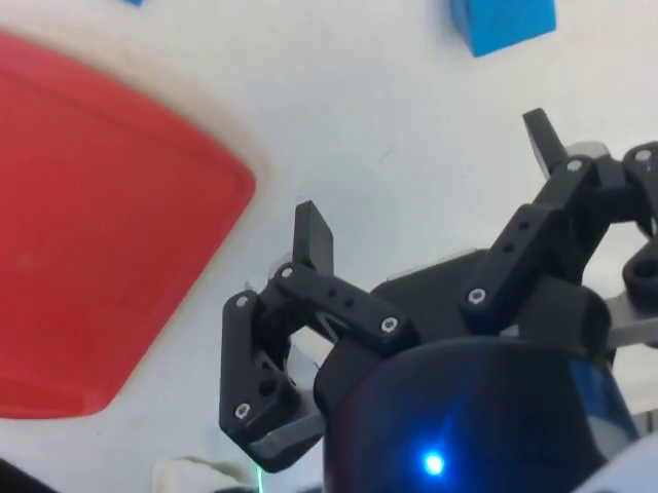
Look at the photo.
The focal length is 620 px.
Range to point 399,185? Write numbers in words.
=> Forty-eight centimetres.
From point 65,138, how far is point 214,167? Write numbers in words.
=> Ten centimetres.
What's the distance from my viewpoint to point 65,138? Write numbers in words.
=> Forty-three centimetres.
Depth to point 67,61, please. Write numbers in words.
=> Thirty-six centimetres.
Give me the depth of point 214,167. Write numbers in words.
=> Forty-five centimetres.
Calculate the distance from point 436,36 to point 380,149. Write numbers in words.
=> Nine centimetres.
I'm trying to figure out if point 215,195 or point 436,36 is closer to the camera. Which?
=> Point 436,36.
Range to point 380,149? Write numbers in words.
=> Forty-six centimetres.
